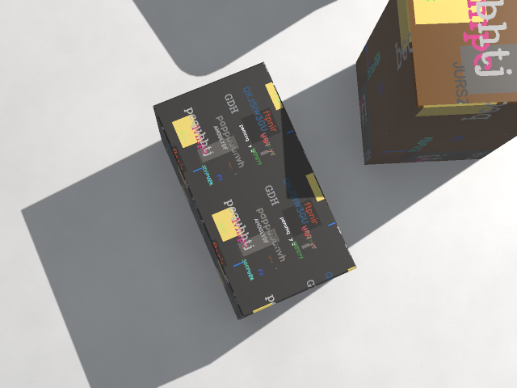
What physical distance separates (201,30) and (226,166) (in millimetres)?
132

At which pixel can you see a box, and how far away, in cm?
(252, 190), 42.7 cm

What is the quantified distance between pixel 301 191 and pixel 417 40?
99 millimetres

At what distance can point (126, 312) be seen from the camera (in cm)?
48.9

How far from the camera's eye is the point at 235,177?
428 mm

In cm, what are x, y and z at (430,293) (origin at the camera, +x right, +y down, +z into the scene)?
(10.7, 6.2, 50.1)

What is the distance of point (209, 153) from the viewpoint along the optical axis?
1.408ft

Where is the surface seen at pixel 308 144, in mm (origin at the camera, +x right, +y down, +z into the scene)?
(32, -32, 513)

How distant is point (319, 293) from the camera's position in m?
0.497

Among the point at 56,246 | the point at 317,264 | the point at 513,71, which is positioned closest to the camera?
the point at 513,71

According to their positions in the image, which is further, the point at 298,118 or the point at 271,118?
the point at 298,118

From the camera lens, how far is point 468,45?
0.389 metres

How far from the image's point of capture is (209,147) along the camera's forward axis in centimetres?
43.0

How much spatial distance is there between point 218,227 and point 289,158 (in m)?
0.053

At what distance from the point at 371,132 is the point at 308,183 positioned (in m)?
0.075

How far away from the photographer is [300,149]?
43.3cm

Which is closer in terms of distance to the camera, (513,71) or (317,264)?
(513,71)

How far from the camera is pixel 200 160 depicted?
0.428 metres
